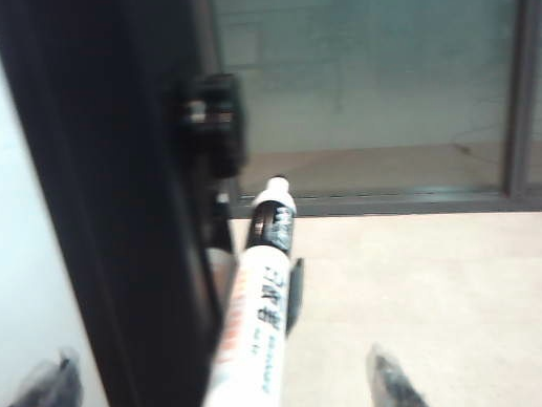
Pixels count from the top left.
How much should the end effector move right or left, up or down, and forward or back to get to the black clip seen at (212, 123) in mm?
I'd say 2 millimetres to the left, 43 millimetres up and 21 millimetres forward.
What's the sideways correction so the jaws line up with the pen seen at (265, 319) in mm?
Looks like 8 millimetres to the right.
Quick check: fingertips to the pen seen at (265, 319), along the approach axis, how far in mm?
About 13 millimetres, forward only.
